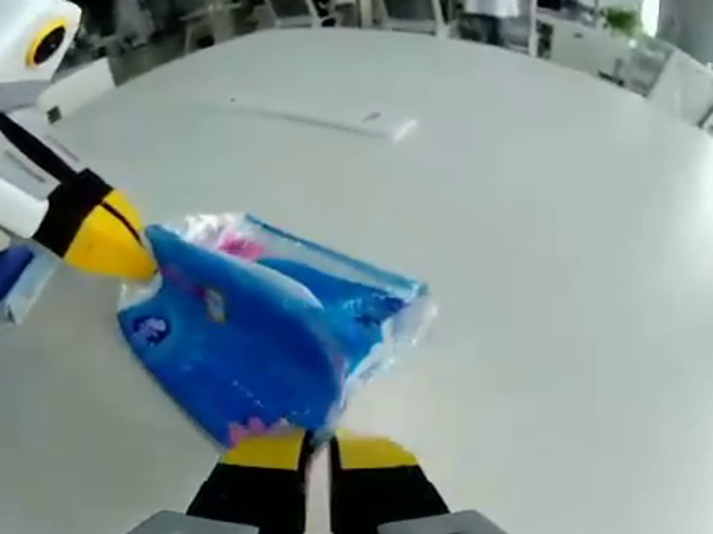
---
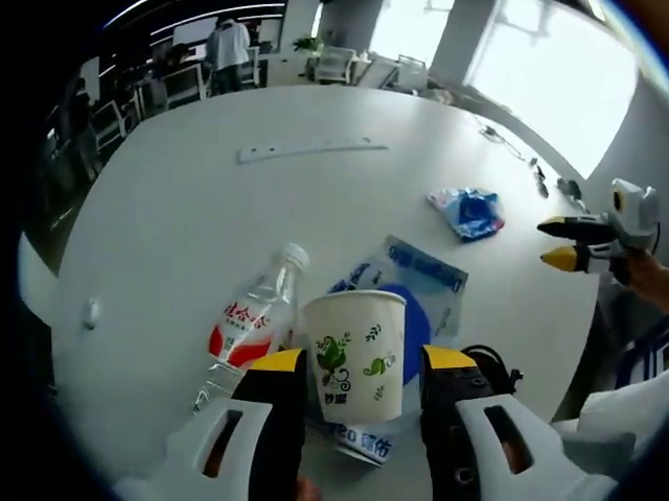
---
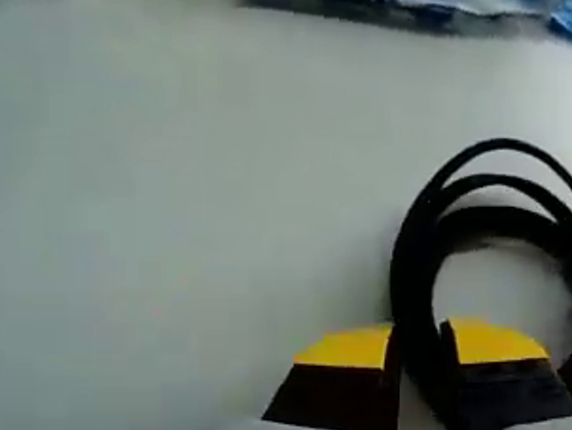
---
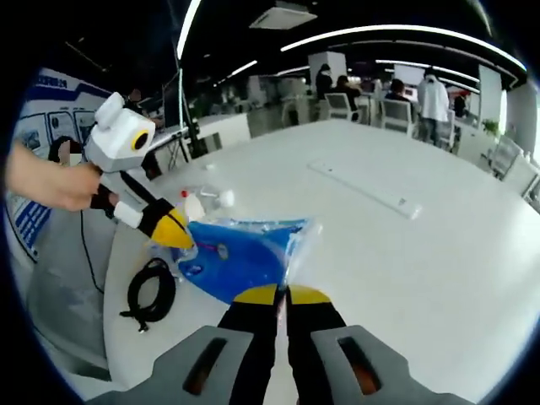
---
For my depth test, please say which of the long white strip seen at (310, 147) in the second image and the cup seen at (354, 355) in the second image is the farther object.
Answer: Looks like the long white strip.
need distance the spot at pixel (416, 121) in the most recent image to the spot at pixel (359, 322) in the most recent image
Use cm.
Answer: Around 277.6 centimeters, point to point.
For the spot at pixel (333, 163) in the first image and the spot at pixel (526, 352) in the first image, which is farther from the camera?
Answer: The spot at pixel (333, 163) in the first image is further away.
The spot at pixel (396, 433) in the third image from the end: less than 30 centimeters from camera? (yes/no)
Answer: Yes.
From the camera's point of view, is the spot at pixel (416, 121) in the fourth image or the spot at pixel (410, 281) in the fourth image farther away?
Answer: The spot at pixel (416, 121) in the fourth image, by depth.
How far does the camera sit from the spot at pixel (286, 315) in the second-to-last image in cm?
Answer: The depth is 13.2 centimeters.
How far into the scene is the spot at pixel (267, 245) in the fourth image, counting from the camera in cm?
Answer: Roughly 14.7 centimeters.
